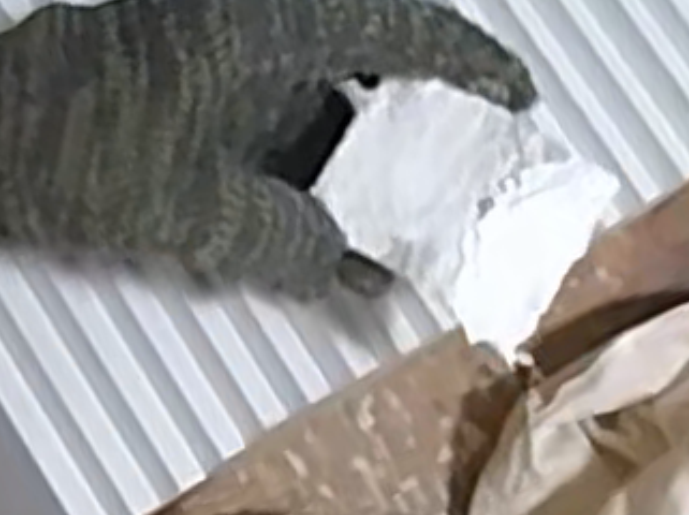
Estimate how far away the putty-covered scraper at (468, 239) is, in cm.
40.7
